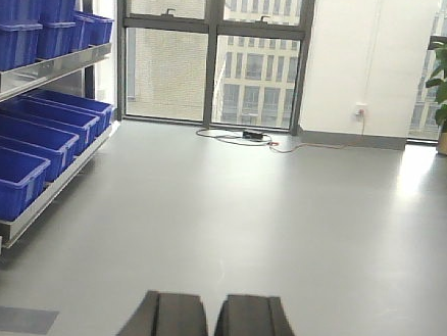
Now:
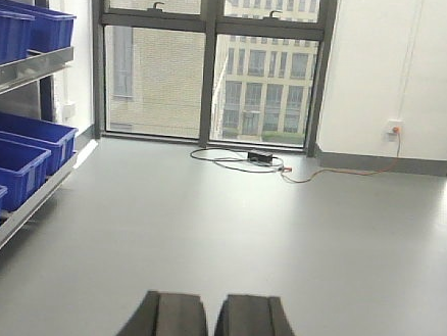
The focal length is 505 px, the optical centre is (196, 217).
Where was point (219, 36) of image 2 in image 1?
[220, 36]
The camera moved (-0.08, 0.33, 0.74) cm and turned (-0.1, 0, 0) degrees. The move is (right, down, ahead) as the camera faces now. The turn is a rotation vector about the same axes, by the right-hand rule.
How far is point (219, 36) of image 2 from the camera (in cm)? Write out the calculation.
Match in image 1: (220, 36)
Lens distortion: small
Without the rotation = (220, 36) rotated by (0.1, 0, 0) degrees = (220, 35)
Parallax in x = 220 − 219 = 1 px, too small to triangulate
Estimated depth ≈ 327.3 cm
